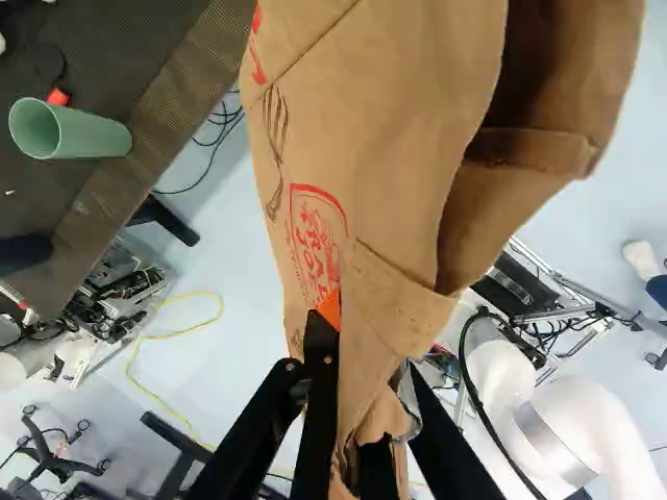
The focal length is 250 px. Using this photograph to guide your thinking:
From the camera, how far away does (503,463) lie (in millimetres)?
368

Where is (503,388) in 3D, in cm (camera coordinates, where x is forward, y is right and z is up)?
(46.6, 30.4, -24.6)

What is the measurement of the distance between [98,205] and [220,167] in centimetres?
64.3

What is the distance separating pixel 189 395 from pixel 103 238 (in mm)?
1299

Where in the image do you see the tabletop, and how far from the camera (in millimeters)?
(136, 64), 475 millimeters

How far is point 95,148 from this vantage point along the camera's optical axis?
43.3 cm

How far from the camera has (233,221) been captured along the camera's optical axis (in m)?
1.191

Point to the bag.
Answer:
(386, 157)

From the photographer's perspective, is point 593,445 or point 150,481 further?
point 150,481

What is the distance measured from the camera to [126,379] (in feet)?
4.726

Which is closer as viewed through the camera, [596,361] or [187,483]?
[596,361]

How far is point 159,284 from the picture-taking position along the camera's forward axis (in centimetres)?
110.7

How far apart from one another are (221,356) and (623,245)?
2184 mm

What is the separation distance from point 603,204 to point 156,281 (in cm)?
209.9

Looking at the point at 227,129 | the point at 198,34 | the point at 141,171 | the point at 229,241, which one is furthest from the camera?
the point at 229,241

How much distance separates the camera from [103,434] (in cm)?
157.2

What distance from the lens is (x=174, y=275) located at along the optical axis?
4.139 ft

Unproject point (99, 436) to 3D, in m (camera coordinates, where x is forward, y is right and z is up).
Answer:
(1.579, -1.619, -1.191)

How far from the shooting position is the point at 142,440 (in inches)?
62.22
